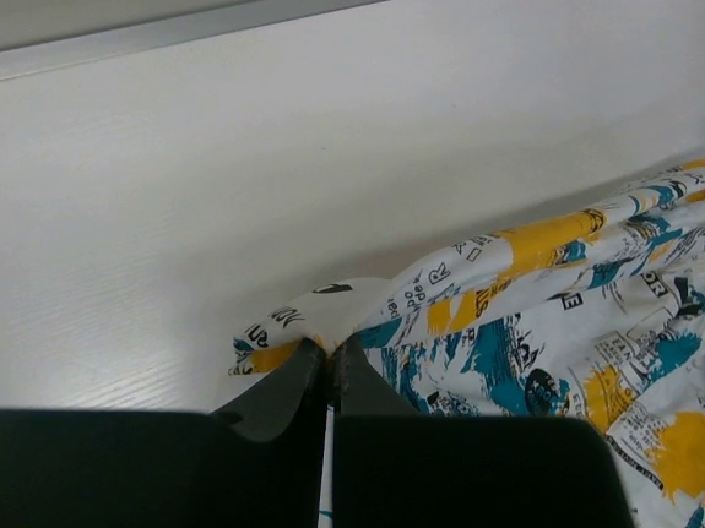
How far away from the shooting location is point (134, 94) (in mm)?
343

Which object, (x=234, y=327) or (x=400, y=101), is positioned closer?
(x=234, y=327)

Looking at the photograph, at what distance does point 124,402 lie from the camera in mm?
314

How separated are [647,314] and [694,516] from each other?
17.1 cm

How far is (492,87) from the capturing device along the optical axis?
0.428 meters

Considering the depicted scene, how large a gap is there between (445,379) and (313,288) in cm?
12.0

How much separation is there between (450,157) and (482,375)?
18.0cm

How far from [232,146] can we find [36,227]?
141 mm

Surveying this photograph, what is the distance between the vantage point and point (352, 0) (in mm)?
402

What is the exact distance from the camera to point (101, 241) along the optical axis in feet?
1.061

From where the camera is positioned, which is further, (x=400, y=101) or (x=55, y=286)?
(x=400, y=101)

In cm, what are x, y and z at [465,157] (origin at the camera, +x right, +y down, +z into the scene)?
(9.6, -9.0, 41.0)

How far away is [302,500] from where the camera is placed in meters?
0.061

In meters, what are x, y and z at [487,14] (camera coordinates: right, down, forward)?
(0.123, -0.228, 0.439)

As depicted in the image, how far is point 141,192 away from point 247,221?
2.92 inches

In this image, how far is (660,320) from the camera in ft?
1.371

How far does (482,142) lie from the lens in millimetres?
417

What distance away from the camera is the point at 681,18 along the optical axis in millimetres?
508

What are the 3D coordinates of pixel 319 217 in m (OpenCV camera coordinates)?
(-0.025, -0.035, 0.368)

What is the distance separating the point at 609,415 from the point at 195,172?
38.0 centimetres
